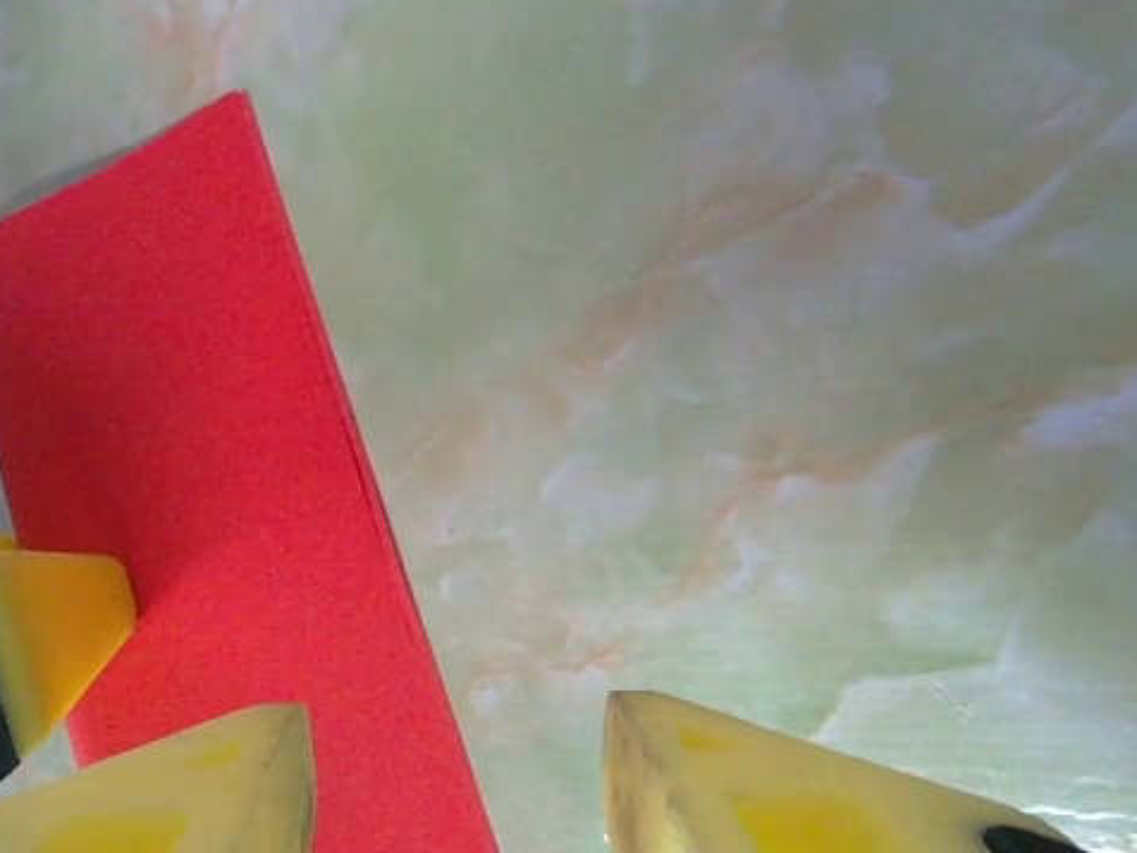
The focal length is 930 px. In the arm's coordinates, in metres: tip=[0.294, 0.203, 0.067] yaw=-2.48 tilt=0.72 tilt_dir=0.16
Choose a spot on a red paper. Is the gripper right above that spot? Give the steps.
Red paper: at (170, 416)
Where the gripper would land: (684, 587)
Offset right in the picture ≈ -0.108 m
Offset up in the picture ≈ 0.019 m
Picture right, in the arm's axes = (cos(yaw), sin(yaw)) = (cos(-2.48), sin(-2.48)) = (-0.789, -0.614)
Picture up, in the arm's axes = (-sin(yaw), cos(yaw)) = (0.614, -0.789)
Move = offset right · picture right + offset up · picture up = -0.108 · (-0.789, -0.614) + 0.019 · (0.614, -0.789) = (0.097, 0.051) m
Target = tip + move = (0.294, 0.203) + (0.097, 0.051) = (0.391, 0.254) m
Length of the move = √(0.097² + 0.051²) = 0.110 m
Lined up (within 0.02 m)? 0.110 ≥ 0.02, so no
